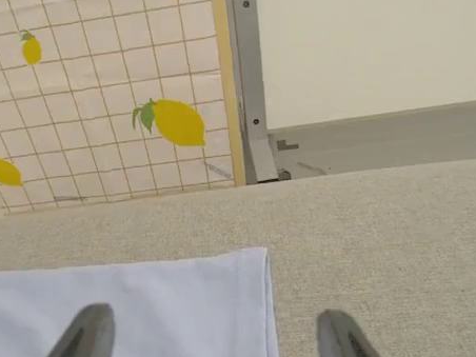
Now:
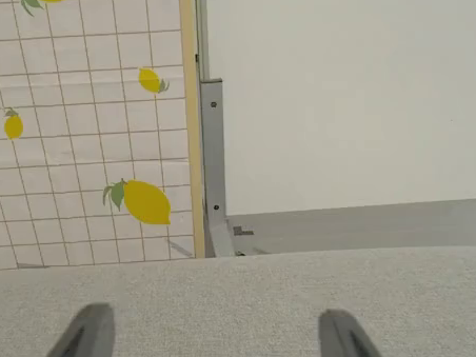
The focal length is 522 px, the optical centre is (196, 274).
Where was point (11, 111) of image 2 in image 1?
[27, 34]
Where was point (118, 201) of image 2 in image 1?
[149, 124]
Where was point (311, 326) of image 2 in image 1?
[342, 266]
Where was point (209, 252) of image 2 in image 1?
[249, 171]
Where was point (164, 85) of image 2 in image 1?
out of view
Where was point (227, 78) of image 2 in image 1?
out of view
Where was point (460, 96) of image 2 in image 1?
out of view
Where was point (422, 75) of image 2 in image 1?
out of view
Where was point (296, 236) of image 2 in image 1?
[346, 146]
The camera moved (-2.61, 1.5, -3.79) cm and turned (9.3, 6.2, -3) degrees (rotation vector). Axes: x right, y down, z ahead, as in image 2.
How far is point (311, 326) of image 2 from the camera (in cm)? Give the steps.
Same point in image 1: (342, 266)
Lens distortion: small
Without the rotation = (342, 266) rotated by (-9.3, -6.2, 3) degrees = (282, 357)
Disparity in y = 357 - 326 = 31 px
Pixels from centre = 357 - 274 = 83 px
Depth = (focal length * move down - pixels from centre * move ahead) / disparity = (522 * 1.5 - 83 * (-3.79)) / 31 = (783 - (-314.57)) / 31 = 1097.57 / 31 = 35.4 cm
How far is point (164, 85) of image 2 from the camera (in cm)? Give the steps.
Same point in image 1: out of view, so can't triangulate
Depth: about 84.2 cm
